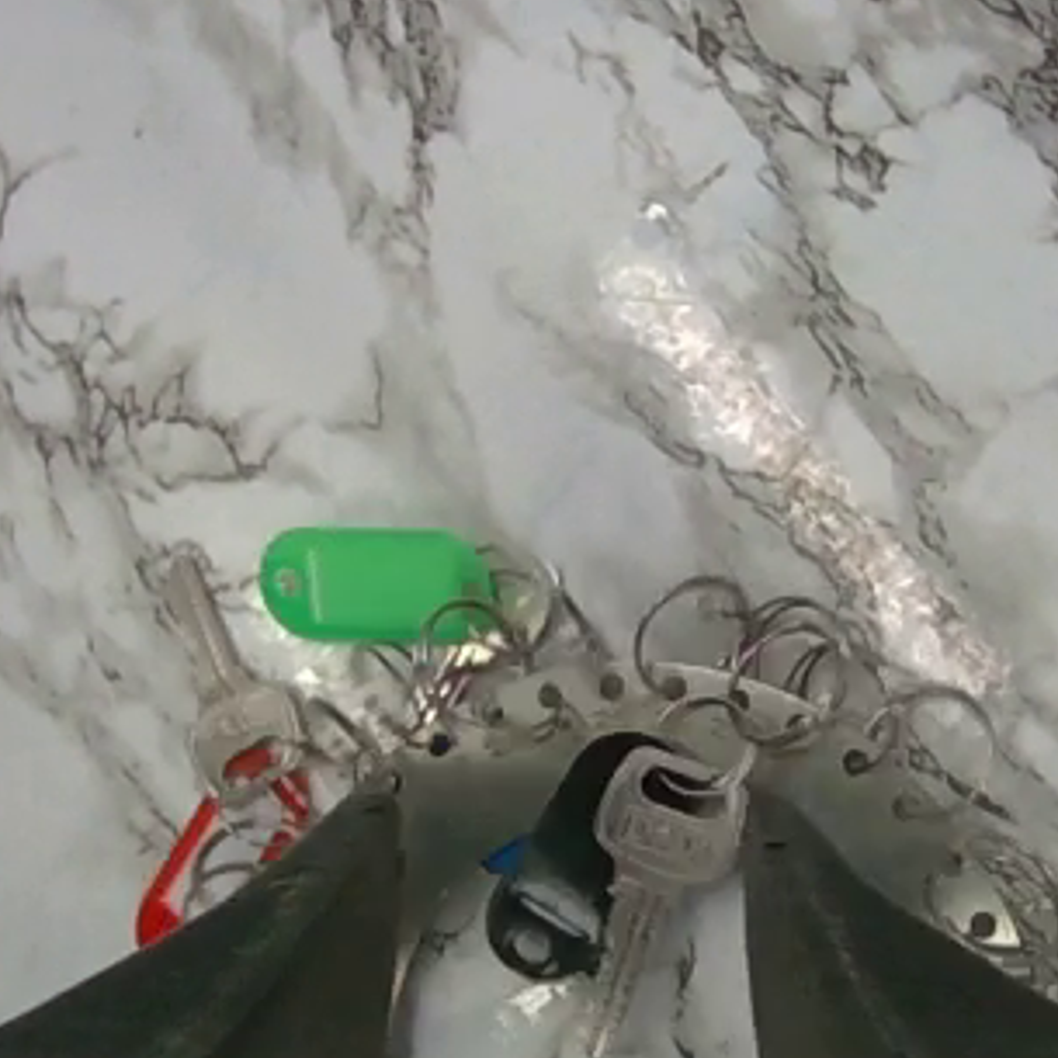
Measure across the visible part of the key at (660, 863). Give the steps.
True span ≈ 5.2 cm
Edges: (617, 1036), (686, 760)
Span in pixels = sqrt((686 - 617)^2 + (1036 - 760)^2) = 284 px
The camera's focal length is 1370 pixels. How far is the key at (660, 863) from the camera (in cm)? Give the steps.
Depth = focal length * true span / span in pixels = 1370 * 5.2 / 284 = 25.1 cm
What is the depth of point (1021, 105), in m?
0.247
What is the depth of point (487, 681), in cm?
25.8
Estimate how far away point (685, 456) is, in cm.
25.4
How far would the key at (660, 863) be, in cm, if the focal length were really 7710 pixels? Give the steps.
Depth = focal length * true span / span in pixels = 7710 * 5.2 / 284 = 141.2 cm
